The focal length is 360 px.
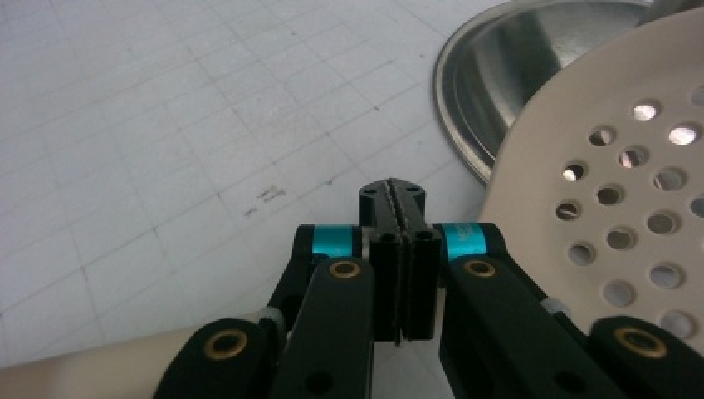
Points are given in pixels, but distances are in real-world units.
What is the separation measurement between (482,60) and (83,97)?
6.90 inches

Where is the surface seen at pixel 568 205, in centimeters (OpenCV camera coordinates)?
(6.8, 0.2, 11.3)

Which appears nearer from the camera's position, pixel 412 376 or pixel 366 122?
pixel 412 376

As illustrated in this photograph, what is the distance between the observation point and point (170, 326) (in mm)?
103

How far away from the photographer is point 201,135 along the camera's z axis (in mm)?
143

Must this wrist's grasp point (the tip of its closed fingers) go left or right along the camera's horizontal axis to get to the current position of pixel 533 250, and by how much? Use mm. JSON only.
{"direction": "right", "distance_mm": 40}

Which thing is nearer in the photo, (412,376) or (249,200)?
(412,376)

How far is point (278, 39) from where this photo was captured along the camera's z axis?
6.91 inches

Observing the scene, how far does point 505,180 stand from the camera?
4.30 inches

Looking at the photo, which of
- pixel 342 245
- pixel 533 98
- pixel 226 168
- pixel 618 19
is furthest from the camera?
pixel 618 19

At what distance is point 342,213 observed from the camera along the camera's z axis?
121 mm

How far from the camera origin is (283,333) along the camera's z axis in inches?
2.54

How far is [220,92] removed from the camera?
0.156 m

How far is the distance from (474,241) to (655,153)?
68 millimetres

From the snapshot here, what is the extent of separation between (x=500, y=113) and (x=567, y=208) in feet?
0.142

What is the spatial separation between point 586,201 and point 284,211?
95 mm

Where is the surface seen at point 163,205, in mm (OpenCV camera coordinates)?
(-66, 2, 126)

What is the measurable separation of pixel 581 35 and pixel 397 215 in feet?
0.445

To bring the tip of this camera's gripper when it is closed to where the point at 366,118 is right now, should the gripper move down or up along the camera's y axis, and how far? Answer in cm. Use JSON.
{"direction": "up", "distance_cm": 3.8}

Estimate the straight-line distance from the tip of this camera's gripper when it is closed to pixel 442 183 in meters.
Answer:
0.029

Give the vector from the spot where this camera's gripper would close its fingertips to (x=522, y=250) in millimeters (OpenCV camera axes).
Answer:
(36, 7, -17)

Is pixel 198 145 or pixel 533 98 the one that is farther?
pixel 198 145

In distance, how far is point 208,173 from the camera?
0.434 ft

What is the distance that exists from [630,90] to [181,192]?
0.484 ft

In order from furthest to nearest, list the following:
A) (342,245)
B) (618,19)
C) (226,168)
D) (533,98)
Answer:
(618,19) → (226,168) → (533,98) → (342,245)

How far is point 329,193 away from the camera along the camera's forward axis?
12.5 centimetres

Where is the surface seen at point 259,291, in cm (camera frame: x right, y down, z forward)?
(-2.7, 2.8, 10.7)
